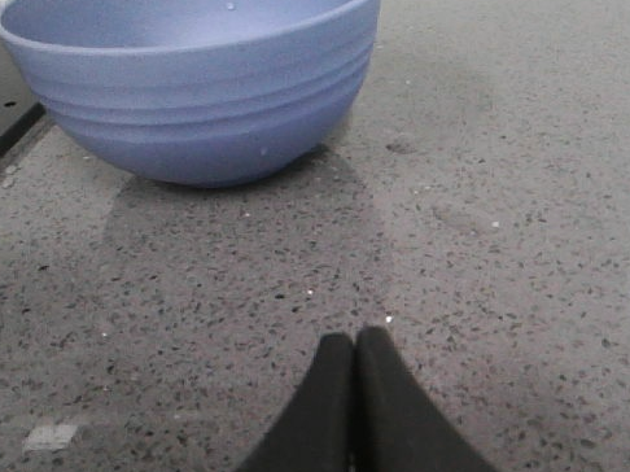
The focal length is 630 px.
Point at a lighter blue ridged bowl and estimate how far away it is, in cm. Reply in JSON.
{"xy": [189, 65], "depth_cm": 19.4}
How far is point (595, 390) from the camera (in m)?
0.167
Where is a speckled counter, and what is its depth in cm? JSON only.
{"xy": [520, 231], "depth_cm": 22.8}
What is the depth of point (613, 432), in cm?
15.7
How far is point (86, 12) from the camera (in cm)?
28.3
